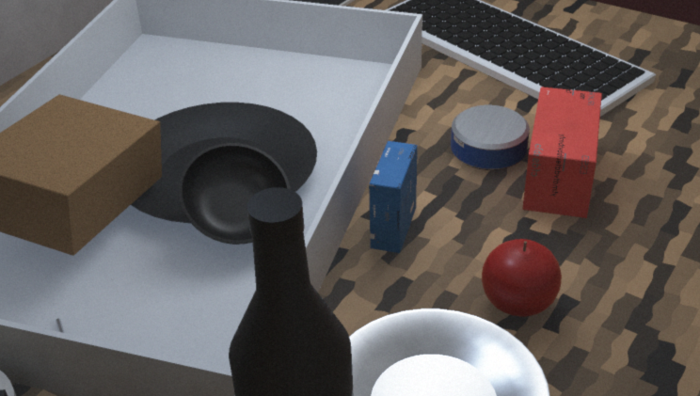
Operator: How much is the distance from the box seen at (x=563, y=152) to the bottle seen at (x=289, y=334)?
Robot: 47 cm
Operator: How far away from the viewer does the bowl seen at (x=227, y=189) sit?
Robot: 93 cm
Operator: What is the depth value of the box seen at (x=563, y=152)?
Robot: 92 cm
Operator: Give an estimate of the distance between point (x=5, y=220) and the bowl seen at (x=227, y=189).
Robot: 21 cm
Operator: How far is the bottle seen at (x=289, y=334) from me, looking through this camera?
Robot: 53 cm
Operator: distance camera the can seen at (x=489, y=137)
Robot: 100 cm
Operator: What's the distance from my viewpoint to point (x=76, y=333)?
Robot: 84 cm
